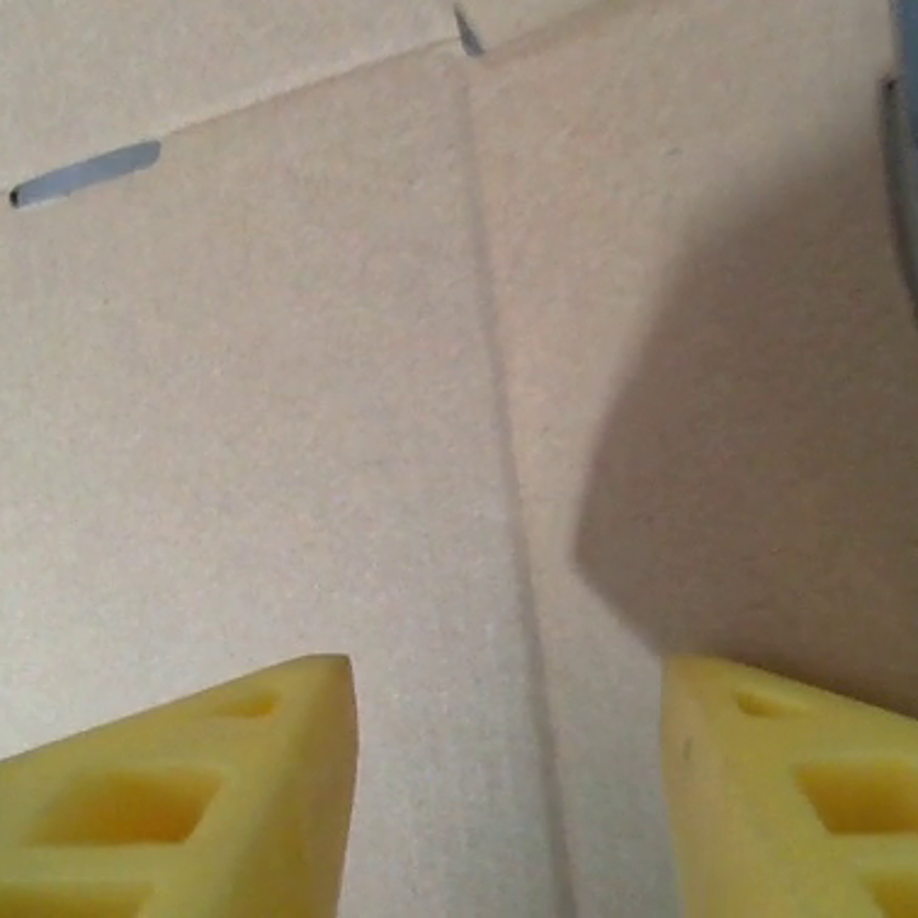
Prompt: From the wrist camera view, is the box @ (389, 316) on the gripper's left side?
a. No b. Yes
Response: b.

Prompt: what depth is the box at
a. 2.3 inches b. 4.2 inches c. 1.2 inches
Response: b.

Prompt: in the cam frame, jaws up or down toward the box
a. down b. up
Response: b.

